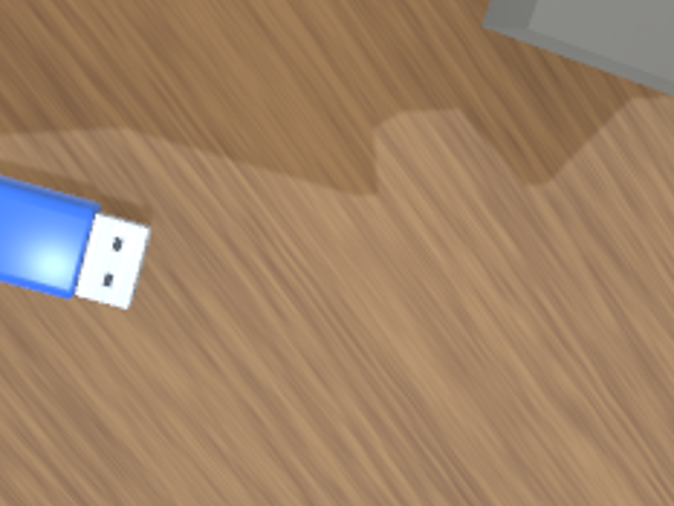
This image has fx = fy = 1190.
The spot at pixel 368,287 is how far from the camera? Use a full sentence.

The range from the camera to the spot at pixel 368,287 is 8.2 inches.

The spot at pixel 36,212 is how far from the camera? Use a full sentence.

The estimated depth of the spot at pixel 36,212 from the camera is 7.8 inches.

depth of the spot at pixel 105,10
Use a full sentence.

Seen from the camera, the spot at pixel 105,10 lies at a depth of 7.8 inches.

I want to know how far the spot at pixel 36,212 is from the spot at pixel 221,111. Use a full sentence.

The distance of the spot at pixel 36,212 from the spot at pixel 221,111 is about 1.3 inches.

Could you estimate how far the spot at pixel 530,409 is from the camera? Use a full sentence.

From the viewpoint of this photo, the spot at pixel 530,409 is 8.3 inches away.

How far into the scene is the spot at pixel 62,131, counting from the camera? Use a full sentence.

The distance between the camera and the spot at pixel 62,131 comes out to 8.0 inches.

Tell me the distance between the camera and the spot at pixel 221,111. Use a full sentence.

The range from the camera to the spot at pixel 221,111 is 7.9 inches.

Give an estimate of the distance between the spot at pixel 62,131 and the spot at pixel 530,409. Use a full sentence.

The distance separating the spot at pixel 62,131 and the spot at pixel 530,409 is roughly 3.7 inches.

